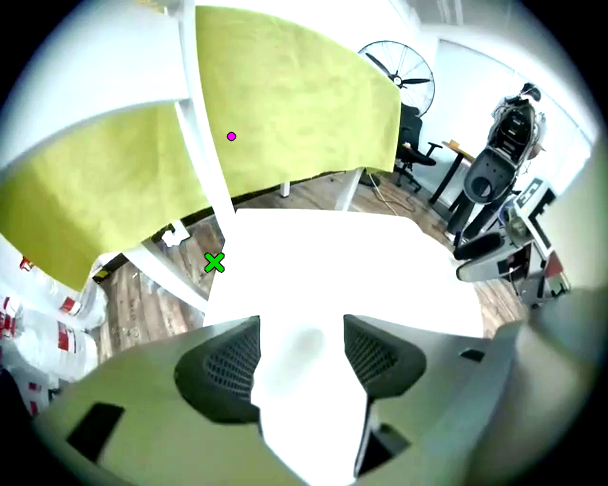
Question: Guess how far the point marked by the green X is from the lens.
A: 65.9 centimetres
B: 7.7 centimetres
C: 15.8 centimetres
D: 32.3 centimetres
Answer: A

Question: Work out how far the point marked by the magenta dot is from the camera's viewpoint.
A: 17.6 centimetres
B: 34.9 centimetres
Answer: A

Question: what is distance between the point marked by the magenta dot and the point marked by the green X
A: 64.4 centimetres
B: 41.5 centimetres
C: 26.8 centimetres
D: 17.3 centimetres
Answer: A

